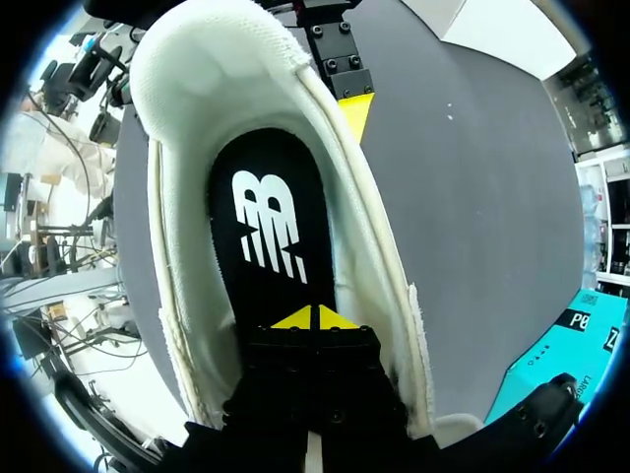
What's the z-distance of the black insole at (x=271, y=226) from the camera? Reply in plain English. Along the camera's viewing axis, the black insole at (x=271, y=226) is 11 cm out.
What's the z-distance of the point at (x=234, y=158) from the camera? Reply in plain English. Along the camera's viewing axis, the point at (x=234, y=158) is 10 cm out.
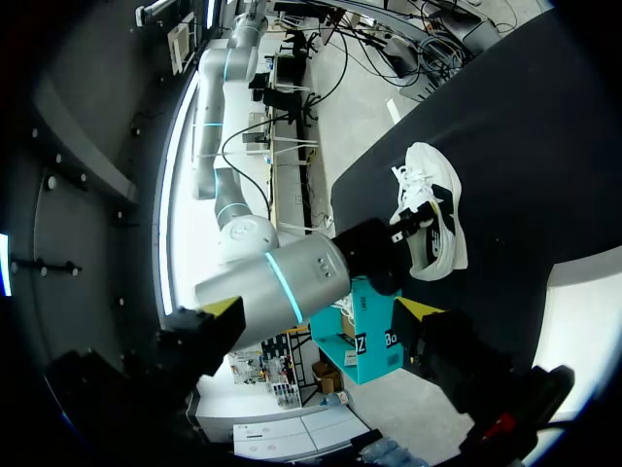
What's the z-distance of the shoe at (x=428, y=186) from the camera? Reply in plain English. Along the camera's viewing axis, the shoe at (x=428, y=186) is 33 cm out.
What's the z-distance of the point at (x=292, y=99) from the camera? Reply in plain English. Along the camera's viewing axis, the point at (x=292, y=99) is 284 cm out.
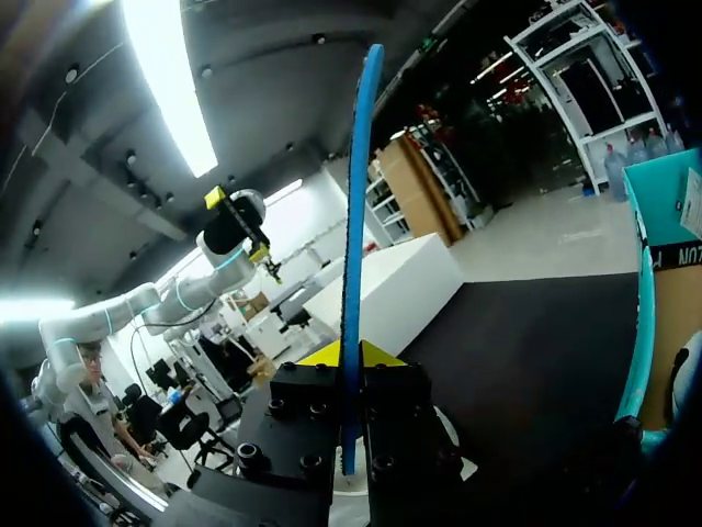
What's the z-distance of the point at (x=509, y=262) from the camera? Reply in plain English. Along the camera's viewing axis, the point at (x=509, y=262) is 177 cm out.
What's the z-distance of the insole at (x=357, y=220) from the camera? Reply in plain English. Along the camera's viewing axis, the insole at (x=357, y=220) is 9 cm out.
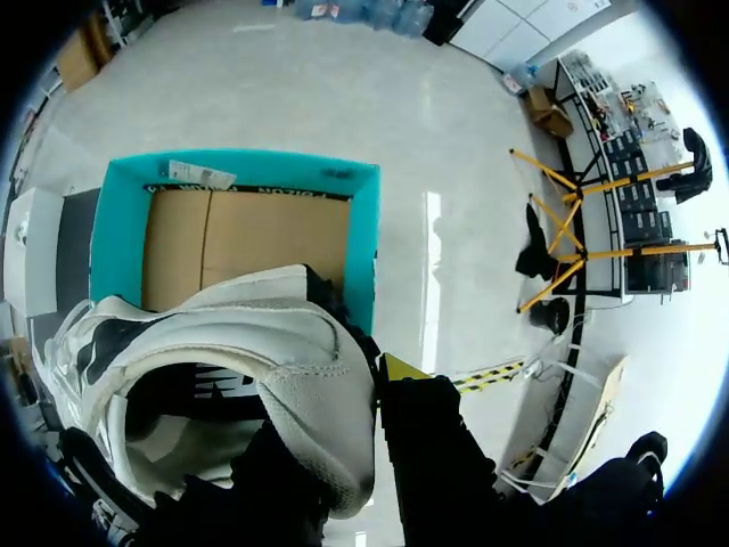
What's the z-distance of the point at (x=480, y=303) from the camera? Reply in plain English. Along the camera's viewing axis, the point at (x=480, y=303) is 143 cm out.
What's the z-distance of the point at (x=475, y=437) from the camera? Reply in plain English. Along the camera's viewing axis, the point at (x=475, y=437) is 142 cm out.
